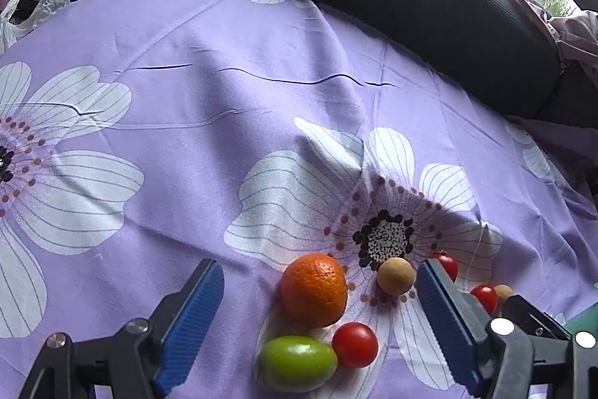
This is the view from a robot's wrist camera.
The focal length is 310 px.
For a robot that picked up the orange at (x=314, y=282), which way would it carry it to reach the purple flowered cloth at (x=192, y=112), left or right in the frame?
Left.
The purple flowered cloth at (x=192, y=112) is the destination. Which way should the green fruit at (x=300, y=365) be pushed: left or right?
Left.
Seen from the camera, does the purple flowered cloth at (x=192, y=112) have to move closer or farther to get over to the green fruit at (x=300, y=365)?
Closer.
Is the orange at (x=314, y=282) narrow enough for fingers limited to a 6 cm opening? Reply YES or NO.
YES.
